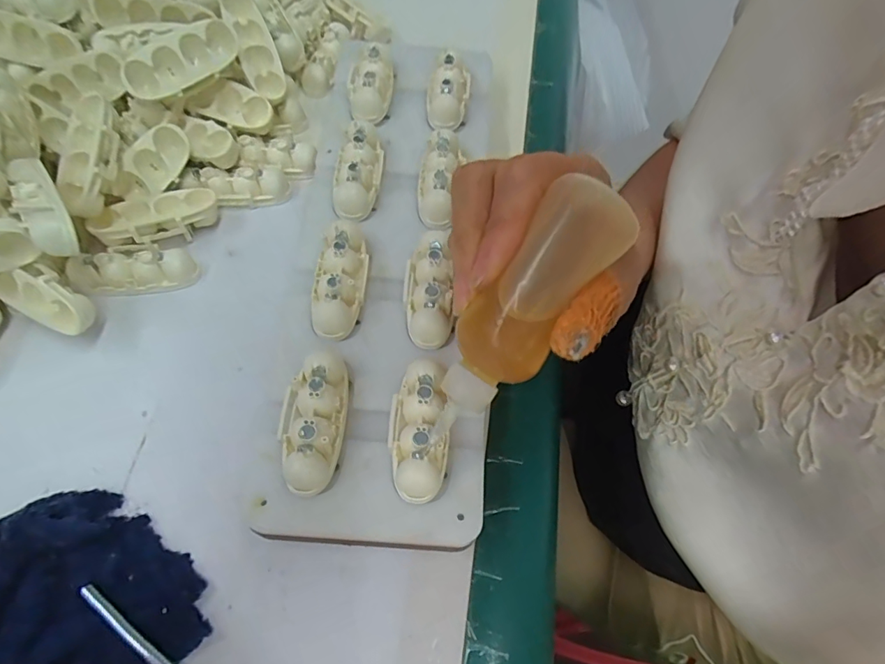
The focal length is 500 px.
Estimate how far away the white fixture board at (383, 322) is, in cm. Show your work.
Edges: (399, 44), (370, 547)
Real size ≈ 25.8 cm
Apparent size = √((399 − 370)² + (547 − 44)²) = 504 px
Distance = focal length × real size / apparent size = 500 × 25.8 / 504 = 25.6 cm
